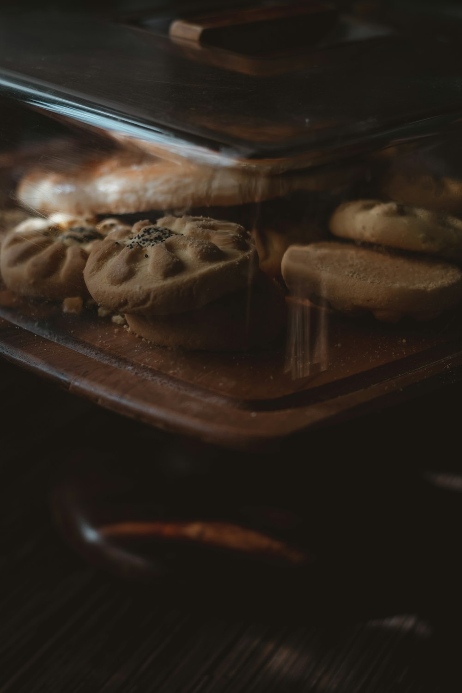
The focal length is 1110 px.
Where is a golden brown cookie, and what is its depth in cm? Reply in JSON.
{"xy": [170, 264], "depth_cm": 40.5}
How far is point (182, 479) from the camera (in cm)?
55.5
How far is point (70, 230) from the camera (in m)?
0.454
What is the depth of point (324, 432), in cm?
39.3
